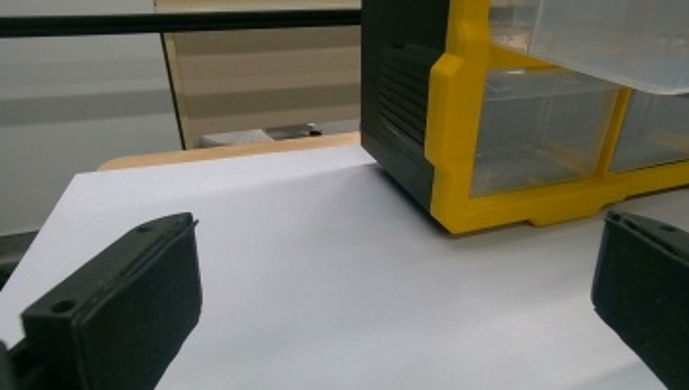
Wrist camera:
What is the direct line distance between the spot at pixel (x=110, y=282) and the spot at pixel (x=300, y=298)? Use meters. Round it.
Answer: 0.16 m
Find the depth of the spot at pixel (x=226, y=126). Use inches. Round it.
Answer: Roughly 55 in.
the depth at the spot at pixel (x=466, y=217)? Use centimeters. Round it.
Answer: Close to 26 cm.
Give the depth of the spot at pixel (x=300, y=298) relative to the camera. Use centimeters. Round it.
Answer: Somewhere near 22 cm.
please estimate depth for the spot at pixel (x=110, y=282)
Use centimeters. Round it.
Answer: Estimated at 7 cm.
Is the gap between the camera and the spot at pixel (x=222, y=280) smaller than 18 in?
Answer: yes
